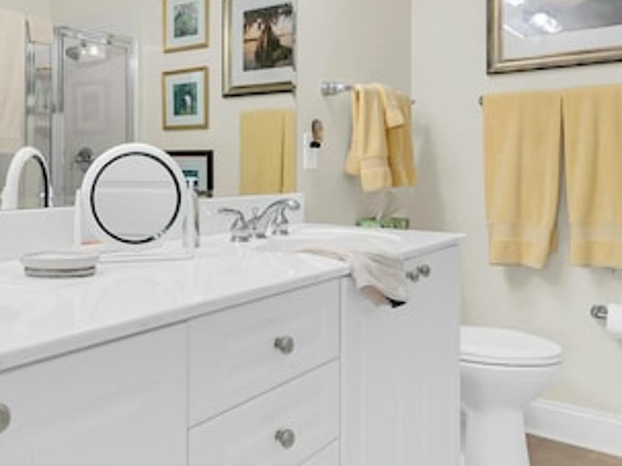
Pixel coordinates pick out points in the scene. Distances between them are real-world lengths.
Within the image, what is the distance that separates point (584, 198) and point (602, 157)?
0.52 feet

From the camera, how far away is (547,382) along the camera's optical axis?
220 centimetres

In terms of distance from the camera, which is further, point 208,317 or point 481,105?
point 481,105

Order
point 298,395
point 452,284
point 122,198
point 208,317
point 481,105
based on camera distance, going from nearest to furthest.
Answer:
point 208,317 → point 298,395 → point 122,198 → point 452,284 → point 481,105

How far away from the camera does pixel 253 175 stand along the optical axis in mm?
1960

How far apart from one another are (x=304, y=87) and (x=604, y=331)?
57.5 inches

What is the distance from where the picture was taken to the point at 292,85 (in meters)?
2.06

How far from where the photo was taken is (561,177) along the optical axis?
256cm

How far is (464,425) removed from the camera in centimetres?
235

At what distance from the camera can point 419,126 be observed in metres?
2.85

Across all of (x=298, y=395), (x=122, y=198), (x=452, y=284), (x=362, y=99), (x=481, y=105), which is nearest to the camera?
(x=298, y=395)

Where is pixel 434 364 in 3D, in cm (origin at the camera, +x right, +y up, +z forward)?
(30, -33, 172)

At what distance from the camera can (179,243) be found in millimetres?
1638

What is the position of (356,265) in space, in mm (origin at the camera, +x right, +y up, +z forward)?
(83, -63, 1305)

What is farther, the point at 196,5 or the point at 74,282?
the point at 196,5

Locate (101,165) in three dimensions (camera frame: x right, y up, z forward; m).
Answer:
(-0.49, 0.16, 1.41)

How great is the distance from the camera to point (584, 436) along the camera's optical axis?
2.61m

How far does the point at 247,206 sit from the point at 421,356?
681 millimetres

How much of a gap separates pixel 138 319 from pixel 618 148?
2112 millimetres

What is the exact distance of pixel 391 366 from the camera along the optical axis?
4.87 feet

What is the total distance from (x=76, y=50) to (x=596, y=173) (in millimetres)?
1885

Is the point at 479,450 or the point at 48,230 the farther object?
the point at 479,450

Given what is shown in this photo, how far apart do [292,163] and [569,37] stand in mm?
1222
